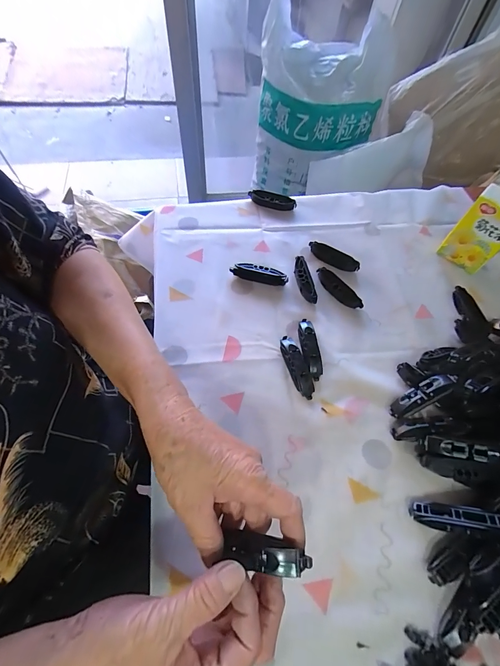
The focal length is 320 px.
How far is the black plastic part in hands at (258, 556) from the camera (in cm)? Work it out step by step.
Edge pixels: (223, 543), (311, 568)
Real size ≈ 6.3 cm
Size in pixels = √((311 − 223)² + (568 − 543)²) = 91 px
Depth = focal length × real size ÷ size in pixels = 320 × 6.3 ÷ 91 = 22.2 cm
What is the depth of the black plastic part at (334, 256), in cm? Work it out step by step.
Edge pixels: (309, 245), (358, 270)
Real size ≈ 8.4 cm
Size in pixels = √((358 − 309)² + (270 − 245)²) = 55 px
Depth = focal length × real size ÷ size in pixels = 320 × 8.4 ÷ 55 = 48.9 cm
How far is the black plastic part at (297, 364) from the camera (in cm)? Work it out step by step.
Edge pixels: (284, 336), (310, 399)
Real size ≈ 8.3 cm
Size in pixels = √((310 − 284)² + (399 − 336)²) = 68 px
Depth = focal length × real size ÷ size in pixels = 320 × 8.3 ÷ 68 = 39.1 cm
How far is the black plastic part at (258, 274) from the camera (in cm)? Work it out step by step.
Edge pixels: (229, 268), (288, 280)
Real size ≈ 8.6 cm
Size in pixels = √((288 − 229)² + (280 − 268)²) = 60 px
Depth = focal length × real size ÷ size in pixels = 320 × 8.6 ÷ 60 = 45.9 cm
